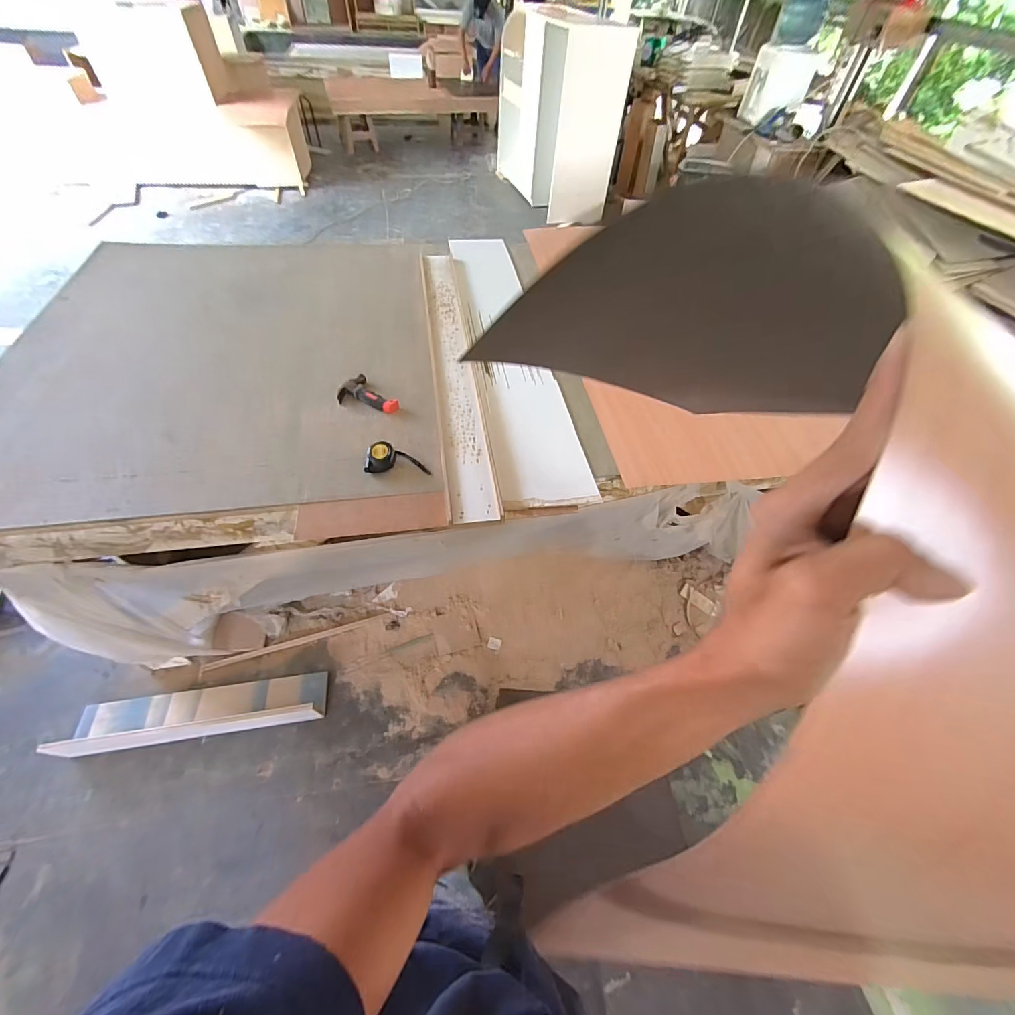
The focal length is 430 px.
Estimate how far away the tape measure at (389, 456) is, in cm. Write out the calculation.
Edges: (363, 470), (430, 470)
Physical span ≈ 14.6 cm
Span in the image = 430 - 363 = 67 px
Distance = focal length · physical span / span in the image = 430 · 14.6 / 67 = 93.7 cm
